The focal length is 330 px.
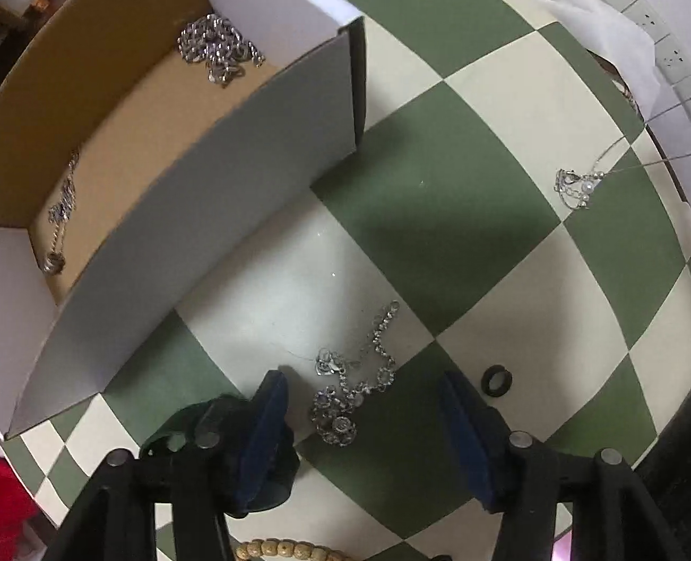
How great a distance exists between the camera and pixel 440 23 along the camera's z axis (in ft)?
0.374

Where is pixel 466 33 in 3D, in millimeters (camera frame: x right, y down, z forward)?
(55, -118, 113)

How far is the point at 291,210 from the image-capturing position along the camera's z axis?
121mm

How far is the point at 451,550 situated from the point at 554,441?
82 mm

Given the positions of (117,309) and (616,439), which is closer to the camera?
(117,309)

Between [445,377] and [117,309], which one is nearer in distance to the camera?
[117,309]

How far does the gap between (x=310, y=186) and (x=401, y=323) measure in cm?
6.2

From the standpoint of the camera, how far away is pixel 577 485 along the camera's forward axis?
0.055m

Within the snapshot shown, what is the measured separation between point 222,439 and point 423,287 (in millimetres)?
87

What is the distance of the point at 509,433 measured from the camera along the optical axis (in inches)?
2.92

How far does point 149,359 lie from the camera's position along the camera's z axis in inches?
5.00

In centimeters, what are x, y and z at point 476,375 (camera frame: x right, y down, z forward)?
(5.3, 3.8, 12.0)

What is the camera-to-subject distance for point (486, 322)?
11.9 cm

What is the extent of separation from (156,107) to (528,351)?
0.203 metres

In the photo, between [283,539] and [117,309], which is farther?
[283,539]

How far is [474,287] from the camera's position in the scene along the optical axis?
4.67 inches

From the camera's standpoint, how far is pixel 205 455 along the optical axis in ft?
0.225

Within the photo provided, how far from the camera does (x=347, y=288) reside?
0.121 meters

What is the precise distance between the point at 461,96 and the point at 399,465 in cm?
16.1

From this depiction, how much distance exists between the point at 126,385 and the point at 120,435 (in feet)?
0.114

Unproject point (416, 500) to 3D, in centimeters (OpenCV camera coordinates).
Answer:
(3.2, 10.2, 12.3)
